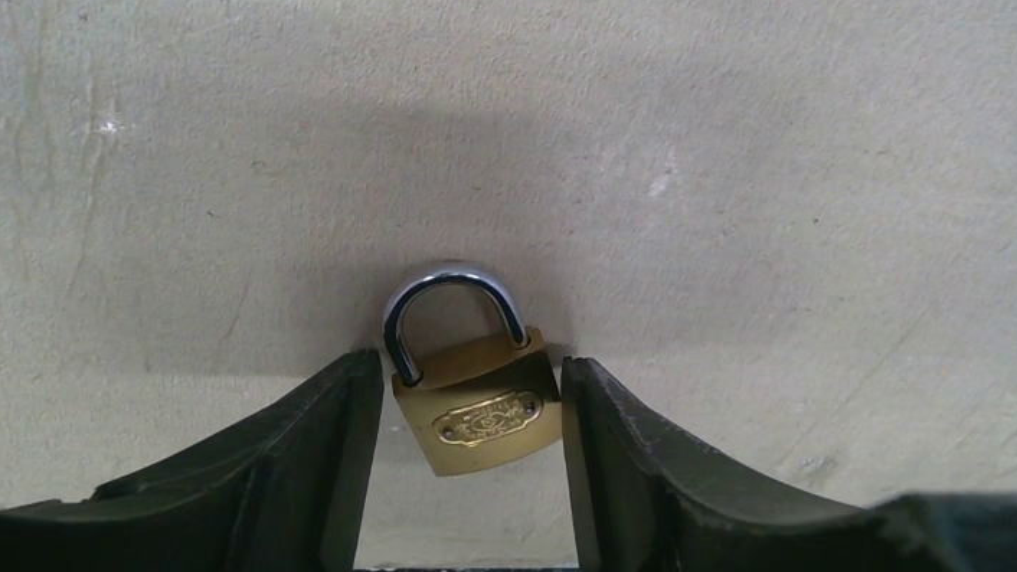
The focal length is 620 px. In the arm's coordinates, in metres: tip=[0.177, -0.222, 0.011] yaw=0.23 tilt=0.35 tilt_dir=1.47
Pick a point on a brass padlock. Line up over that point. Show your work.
Brass padlock: pixel (477, 396)
Where the gripper would land: (468, 367)
Error right in the picture: about 0.001 m
Error up in the picture: about -0.003 m
Picture right, in the arm's axes = (cos(yaw), sin(yaw)) = (cos(0.23), sin(0.23)) = (0.974, 0.228)
Picture up, in the arm's axes = (-sin(yaw), cos(yaw)) = (-0.228, 0.974)
Move = error right * picture right + error up * picture up = 0.001 * (0.974, 0.228) + (-0.003) * (-0.228, 0.974) = (0.002, -0.003) m
Target = tip + move = (0.177, -0.222) + (0.002, -0.003) = (0.179, -0.225) m
Length of the move = sqrt(0.002^2 + (-0.003)^2) = 0.004 m
Lined up before the move (within 0.02 m)? 0.004 < 0.02, so yes
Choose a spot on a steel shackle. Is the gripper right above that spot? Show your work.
Steel shackle: pixel (455, 274)
Where the gripper would land: (468, 367)
Error right in the picture: about -0.002 m
Error up in the picture: about 0.025 m
Picture right, in the arm's axes = (cos(yaw), sin(yaw)) = (cos(0.23), sin(0.23)) = (0.974, 0.228)
Picture up, in the arm's axes = (-sin(yaw), cos(yaw)) = (-0.228, 0.974)
Move = error right * picture right + error up * picture up = -0.002 * (0.974, 0.228) + 0.025 * (-0.228, 0.974) = (-0.008, 0.024) m
Target = tip + move = (0.177, -0.222) + (-0.008, 0.024) = (0.169, -0.198) m
Length of the move = sqrt((-0.008)^2 + 0.024^2) = 0.025 m
Lined up (within 0.02 m)? 0.025 >= 0.02, so no
